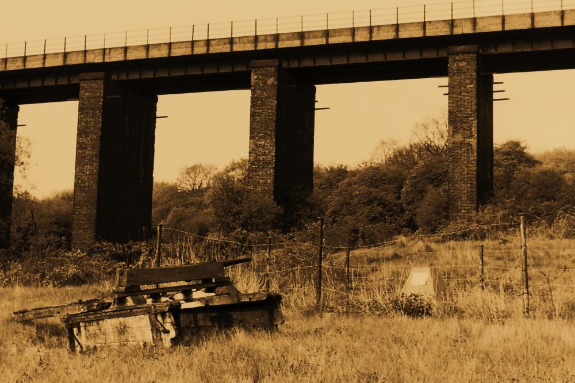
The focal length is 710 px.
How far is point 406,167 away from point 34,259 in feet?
100

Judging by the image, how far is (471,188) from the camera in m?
25.8

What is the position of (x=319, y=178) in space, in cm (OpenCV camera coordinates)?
(188, -75, 4116)

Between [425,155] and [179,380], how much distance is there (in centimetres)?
4423

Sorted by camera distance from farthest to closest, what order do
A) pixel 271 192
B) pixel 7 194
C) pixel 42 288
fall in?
pixel 7 194 > pixel 271 192 > pixel 42 288

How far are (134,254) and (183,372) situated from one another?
2280 centimetres

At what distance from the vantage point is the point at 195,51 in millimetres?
29391

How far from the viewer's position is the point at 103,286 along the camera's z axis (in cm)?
1627

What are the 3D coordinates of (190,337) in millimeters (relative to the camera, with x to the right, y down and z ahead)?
(-1218, 1821, 8875)

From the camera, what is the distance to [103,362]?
776cm

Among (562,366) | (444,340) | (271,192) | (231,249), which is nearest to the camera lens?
(562,366)

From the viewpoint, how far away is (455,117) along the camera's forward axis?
2645 cm

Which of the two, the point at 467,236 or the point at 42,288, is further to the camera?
the point at 467,236

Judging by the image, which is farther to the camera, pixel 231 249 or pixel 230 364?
pixel 231 249

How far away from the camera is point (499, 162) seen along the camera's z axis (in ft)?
145

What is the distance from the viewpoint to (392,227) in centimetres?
2750

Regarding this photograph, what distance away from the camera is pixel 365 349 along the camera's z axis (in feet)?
26.0

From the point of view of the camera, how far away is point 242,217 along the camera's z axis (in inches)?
1041

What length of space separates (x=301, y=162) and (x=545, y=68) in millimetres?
10744

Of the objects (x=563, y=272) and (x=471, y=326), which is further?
(x=563, y=272)

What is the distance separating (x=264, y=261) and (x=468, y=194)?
1087cm

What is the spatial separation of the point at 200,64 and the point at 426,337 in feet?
77.1

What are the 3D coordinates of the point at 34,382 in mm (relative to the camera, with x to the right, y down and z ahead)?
(-2481, 1872, 6957)
